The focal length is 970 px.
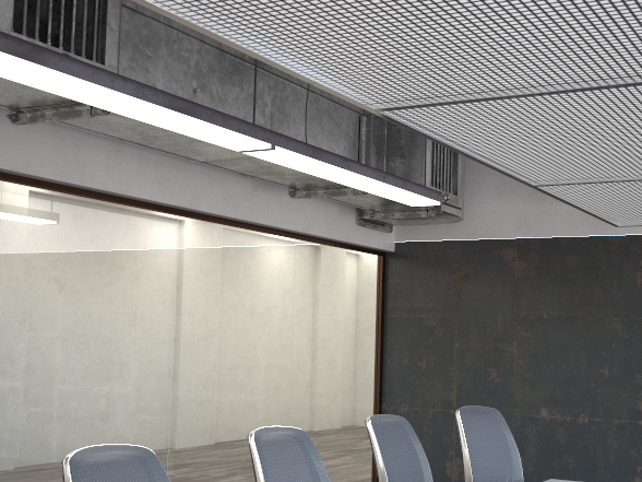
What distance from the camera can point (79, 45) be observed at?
439 centimetres

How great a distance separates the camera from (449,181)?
7.79 m

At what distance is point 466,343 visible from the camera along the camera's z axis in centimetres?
917

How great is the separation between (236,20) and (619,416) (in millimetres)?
6838

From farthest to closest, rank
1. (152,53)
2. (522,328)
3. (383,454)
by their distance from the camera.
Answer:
(522,328)
(152,53)
(383,454)

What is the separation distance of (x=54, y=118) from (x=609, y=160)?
9.19ft

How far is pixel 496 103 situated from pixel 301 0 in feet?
3.53

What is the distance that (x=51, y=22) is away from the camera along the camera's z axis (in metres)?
4.29

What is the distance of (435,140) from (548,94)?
2.56ft

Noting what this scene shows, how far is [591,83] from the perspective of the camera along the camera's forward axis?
113 inches

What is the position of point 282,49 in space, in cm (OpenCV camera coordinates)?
(-11, -53, 271)

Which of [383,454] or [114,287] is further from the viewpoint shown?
[114,287]

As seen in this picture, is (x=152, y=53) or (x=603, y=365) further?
(x=603, y=365)

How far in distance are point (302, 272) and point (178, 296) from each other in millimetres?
1671

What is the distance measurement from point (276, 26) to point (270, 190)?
210 inches

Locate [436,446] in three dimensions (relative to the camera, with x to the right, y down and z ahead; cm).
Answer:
(111, 198, 922)

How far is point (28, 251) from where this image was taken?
590cm

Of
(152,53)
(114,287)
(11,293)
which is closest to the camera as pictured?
(152,53)

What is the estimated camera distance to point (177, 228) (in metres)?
7.05

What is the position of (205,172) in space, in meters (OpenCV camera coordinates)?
(-0.84, -0.50, 7.15)

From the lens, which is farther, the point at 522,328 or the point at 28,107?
the point at 522,328

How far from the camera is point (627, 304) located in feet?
27.6

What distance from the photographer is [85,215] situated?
630cm
